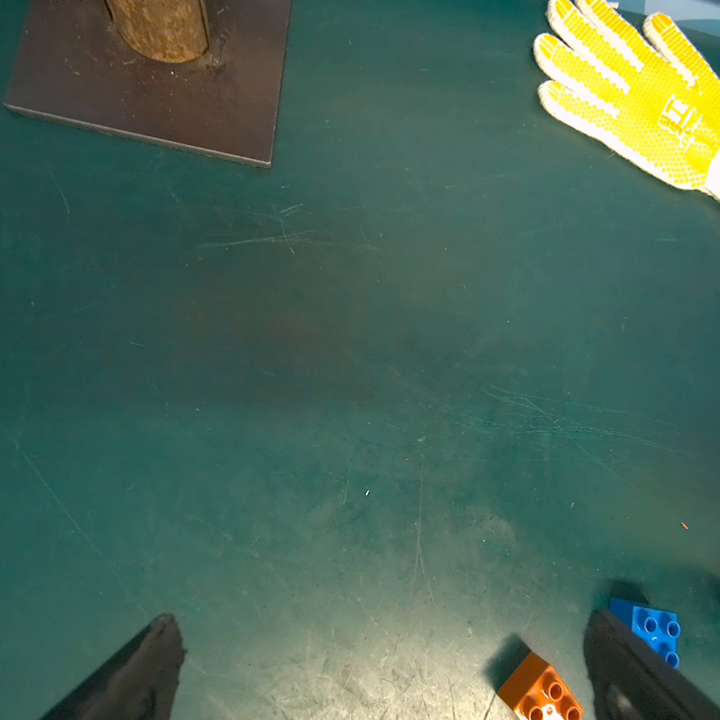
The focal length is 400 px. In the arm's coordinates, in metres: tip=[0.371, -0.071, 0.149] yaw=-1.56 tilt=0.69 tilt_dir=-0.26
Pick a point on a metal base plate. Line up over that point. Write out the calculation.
Metal base plate: at (203, 106)
Spot straight below the gripper: (329, 524)
Gap right in the picture: about -0.085 m
Gap up in the picture: about 0.236 m
Picture right, in the arm's axes = (cos(yaw), sin(yaw)) = (cos(-1.56), sin(-1.56)) = (0.011, -1.000)
Picture up, in the arm's axes = (-sin(yaw), cos(yaw)) = (1.000, 0.011)
Move = gap right * picture right + gap up * picture up = -0.085 * (0.011, -1.000) + 0.236 * (1.000, 0.011) = (0.235, 0.088) m
Target = tip + move = (0.371, -0.071) + (0.235, 0.088) = (0.606, 0.017) m
Length of the move = sqrt(0.235^2 + 0.088^2) = 0.251 m
Lined up to begin with (within 0.02 m)? 0.251 >= 0.02, so no
